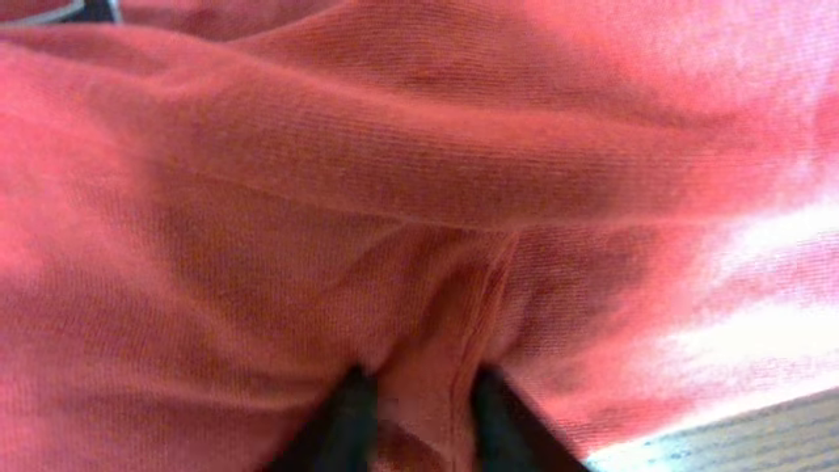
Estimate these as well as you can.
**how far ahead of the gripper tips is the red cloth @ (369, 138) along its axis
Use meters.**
Only counting the approach direction, the red cloth @ (369, 138) is forward of the fingertip plane by 0.009 meters.

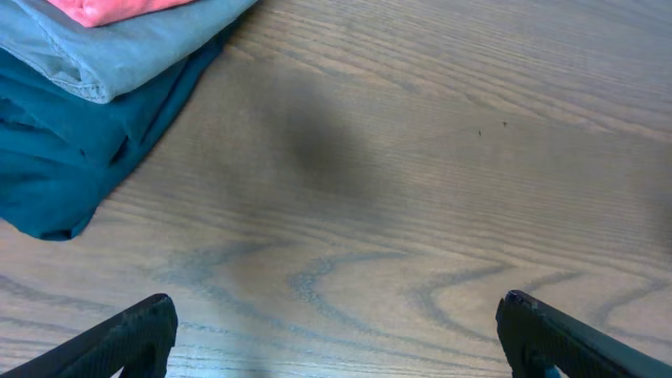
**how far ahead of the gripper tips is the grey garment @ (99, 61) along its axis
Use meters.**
Only counting the approach direction, the grey garment @ (99, 61) is forward of the fingertip plane by 0.149 meters.

